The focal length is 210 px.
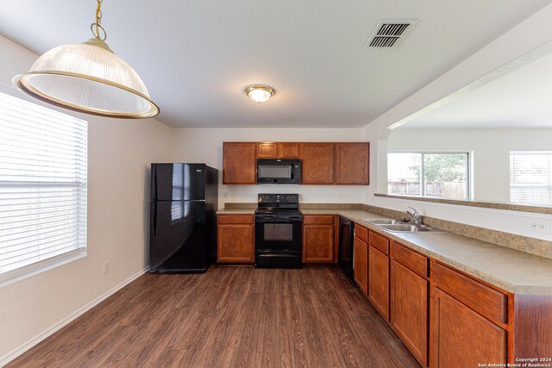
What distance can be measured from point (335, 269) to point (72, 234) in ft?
11.1

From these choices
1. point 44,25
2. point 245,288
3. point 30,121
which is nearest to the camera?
point 44,25

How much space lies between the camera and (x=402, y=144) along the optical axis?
4.30m

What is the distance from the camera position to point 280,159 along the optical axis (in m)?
3.76

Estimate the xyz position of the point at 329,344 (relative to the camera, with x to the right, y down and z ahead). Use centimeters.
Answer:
(45, 135, 180)

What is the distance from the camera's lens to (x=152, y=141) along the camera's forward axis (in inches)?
136

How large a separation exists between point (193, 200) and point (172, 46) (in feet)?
6.88

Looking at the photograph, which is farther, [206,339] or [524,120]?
[524,120]

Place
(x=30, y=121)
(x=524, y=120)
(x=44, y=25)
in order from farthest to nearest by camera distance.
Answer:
(x=524, y=120), (x=30, y=121), (x=44, y=25)

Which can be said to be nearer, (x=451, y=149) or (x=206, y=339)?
(x=206, y=339)

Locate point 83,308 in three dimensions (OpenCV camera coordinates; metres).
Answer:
(-2.00, 1.29, 2.22)

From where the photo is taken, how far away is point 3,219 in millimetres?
1626

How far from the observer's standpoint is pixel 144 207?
3271 mm

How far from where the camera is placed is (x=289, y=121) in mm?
3676

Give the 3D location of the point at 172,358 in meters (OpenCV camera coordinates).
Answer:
(-0.80, 1.35, 1.67)

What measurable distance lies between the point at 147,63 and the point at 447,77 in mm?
2736

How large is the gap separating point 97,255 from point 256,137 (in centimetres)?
286

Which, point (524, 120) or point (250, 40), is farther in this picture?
point (524, 120)

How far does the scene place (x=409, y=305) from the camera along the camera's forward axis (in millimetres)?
1642

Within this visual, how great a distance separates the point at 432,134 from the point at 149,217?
17.6 ft

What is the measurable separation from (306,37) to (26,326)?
124 inches

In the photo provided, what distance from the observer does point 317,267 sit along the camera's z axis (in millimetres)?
3480

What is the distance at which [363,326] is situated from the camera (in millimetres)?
2031
